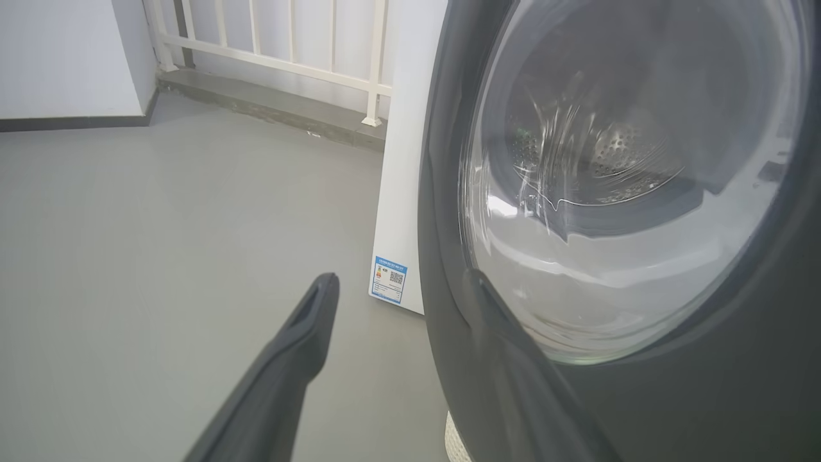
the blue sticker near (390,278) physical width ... 2.5 inches
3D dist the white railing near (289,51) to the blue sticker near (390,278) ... 43.6 inches
